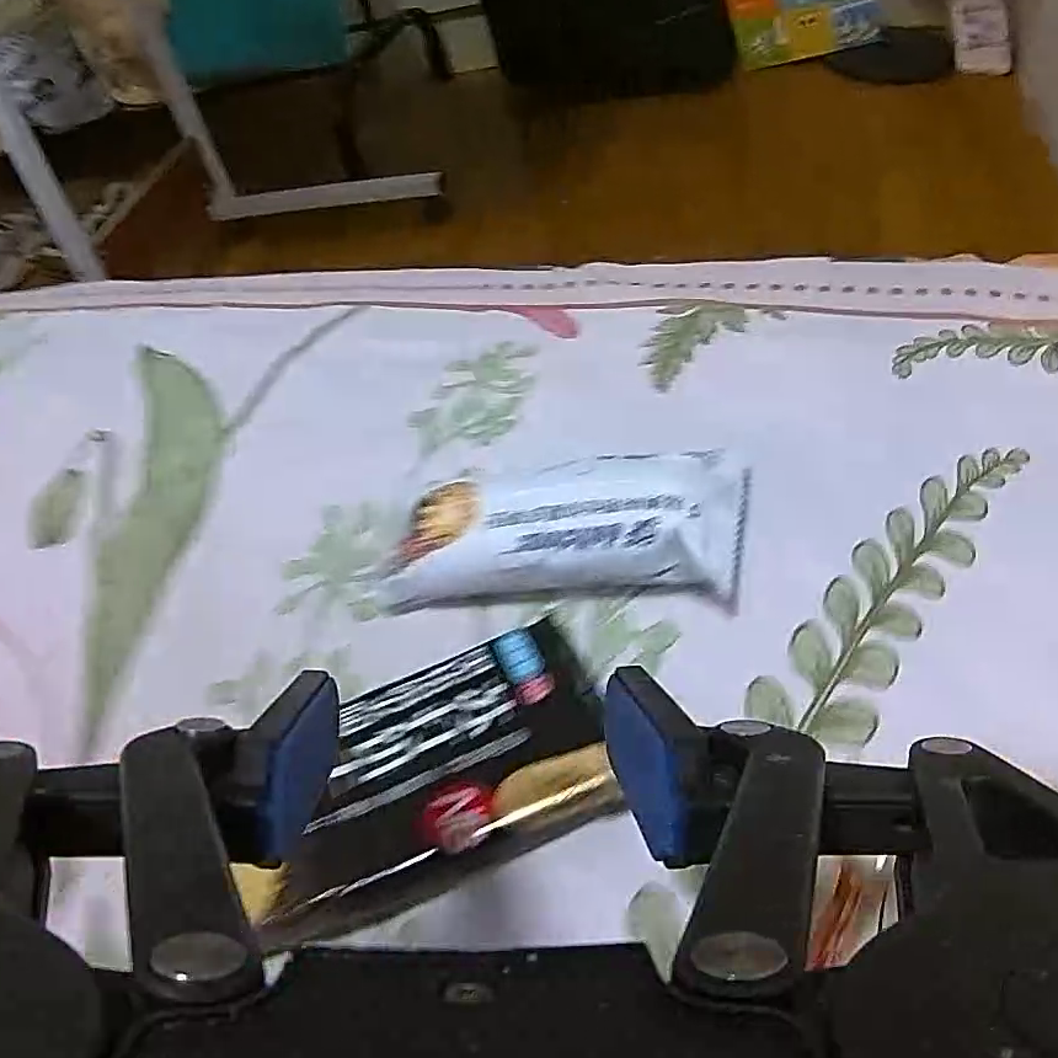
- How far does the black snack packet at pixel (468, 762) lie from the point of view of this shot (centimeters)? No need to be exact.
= 21
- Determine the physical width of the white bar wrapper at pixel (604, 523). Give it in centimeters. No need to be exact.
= 3
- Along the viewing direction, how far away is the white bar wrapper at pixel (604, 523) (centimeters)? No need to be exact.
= 24
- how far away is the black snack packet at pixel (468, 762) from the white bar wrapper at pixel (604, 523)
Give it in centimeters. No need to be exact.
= 7
